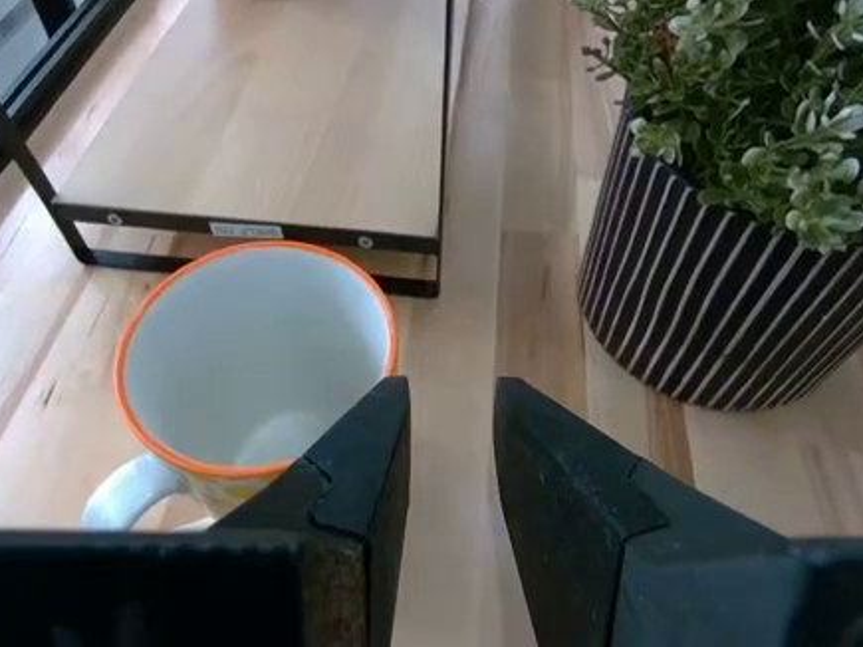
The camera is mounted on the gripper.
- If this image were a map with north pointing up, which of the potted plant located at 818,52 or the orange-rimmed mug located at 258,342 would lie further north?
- The potted plant
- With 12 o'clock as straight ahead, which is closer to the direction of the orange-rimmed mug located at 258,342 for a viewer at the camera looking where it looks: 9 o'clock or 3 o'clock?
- 9 o'clock
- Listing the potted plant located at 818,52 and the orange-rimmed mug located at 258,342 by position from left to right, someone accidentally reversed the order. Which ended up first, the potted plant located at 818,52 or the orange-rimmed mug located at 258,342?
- The potted plant
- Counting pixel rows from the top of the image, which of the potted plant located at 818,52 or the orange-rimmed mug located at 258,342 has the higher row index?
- The orange-rimmed mug
